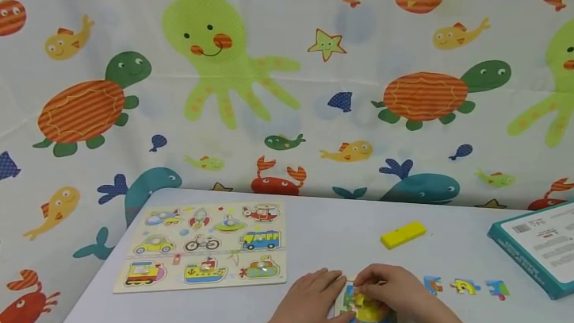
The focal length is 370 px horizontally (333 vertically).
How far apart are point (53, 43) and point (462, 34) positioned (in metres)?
0.631

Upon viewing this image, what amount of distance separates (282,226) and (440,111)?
15.59 inches

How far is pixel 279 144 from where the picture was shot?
2.601 ft

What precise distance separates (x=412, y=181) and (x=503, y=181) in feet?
0.617

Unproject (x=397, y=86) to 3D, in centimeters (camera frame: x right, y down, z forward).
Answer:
(20.1, -14.9, 66.6)

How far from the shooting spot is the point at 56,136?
64.4 centimetres

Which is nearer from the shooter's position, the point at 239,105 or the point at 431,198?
the point at 239,105

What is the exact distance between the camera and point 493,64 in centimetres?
61.2

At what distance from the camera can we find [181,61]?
684 millimetres

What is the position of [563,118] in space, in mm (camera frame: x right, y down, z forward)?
(500, -87, 642)

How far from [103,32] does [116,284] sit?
1.542 ft

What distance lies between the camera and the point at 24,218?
2.059 ft

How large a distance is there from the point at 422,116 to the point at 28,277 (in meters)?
0.765

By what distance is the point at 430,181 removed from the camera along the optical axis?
31.59 inches

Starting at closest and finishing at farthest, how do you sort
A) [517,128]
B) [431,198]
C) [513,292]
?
[513,292] < [517,128] < [431,198]

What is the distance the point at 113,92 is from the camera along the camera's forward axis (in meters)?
0.690

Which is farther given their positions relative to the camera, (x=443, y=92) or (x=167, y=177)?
(x=167, y=177)

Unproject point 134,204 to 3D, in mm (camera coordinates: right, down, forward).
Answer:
(-331, 106, 832)

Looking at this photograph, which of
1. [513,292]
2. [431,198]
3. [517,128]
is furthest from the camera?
[431,198]

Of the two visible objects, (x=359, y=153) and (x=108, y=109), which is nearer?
(x=108, y=109)

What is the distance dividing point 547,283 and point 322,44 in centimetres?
58.6

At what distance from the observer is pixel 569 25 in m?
0.549

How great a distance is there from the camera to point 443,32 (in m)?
0.592
